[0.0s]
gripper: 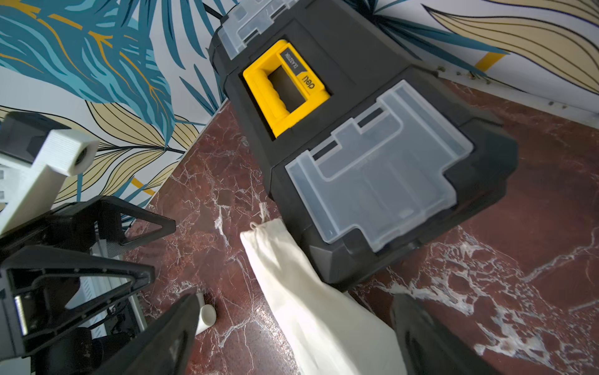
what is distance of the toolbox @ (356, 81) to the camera Close to 20.6 cm.
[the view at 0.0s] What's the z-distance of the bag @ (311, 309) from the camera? Roughly 16.5 cm from the viewpoint.
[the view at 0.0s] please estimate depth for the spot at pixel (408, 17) Maybe 35.6 cm.
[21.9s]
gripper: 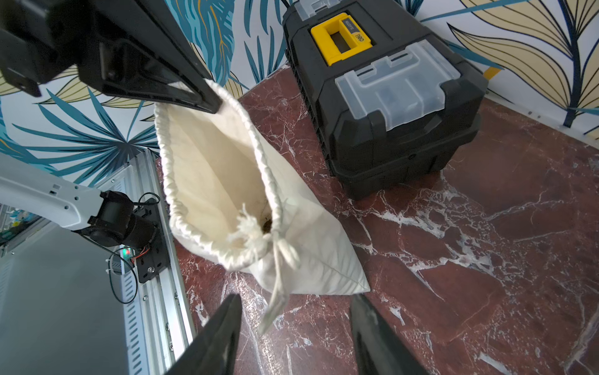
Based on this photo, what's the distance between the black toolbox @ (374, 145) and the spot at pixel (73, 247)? Roughly 79.2 cm.
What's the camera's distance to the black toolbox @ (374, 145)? It's 27.3 cm away.
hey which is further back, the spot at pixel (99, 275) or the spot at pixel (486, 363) The spot at pixel (99, 275) is further away.
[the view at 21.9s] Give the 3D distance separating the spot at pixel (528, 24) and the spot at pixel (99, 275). That's roughly 97.7 cm.
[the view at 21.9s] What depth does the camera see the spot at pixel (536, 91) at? The spot at pixel (536, 91) sits about 38.4 cm away.
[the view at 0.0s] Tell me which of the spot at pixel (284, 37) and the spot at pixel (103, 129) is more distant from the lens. Probably the spot at pixel (103, 129).
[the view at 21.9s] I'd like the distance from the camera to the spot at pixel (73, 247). The camera is 57.1 cm from the spot at pixel (73, 247).
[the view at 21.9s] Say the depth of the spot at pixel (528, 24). 34.5 cm from the camera.
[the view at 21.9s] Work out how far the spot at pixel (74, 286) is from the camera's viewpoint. The spot at pixel (74, 286) sits about 50.9 cm away.
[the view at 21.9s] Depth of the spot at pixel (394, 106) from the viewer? Roughly 25.3 cm from the viewpoint.
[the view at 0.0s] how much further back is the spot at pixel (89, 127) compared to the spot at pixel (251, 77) Depth difference is 18.3 cm.
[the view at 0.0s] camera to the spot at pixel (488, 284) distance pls Roughly 26.2 cm from the viewpoint.
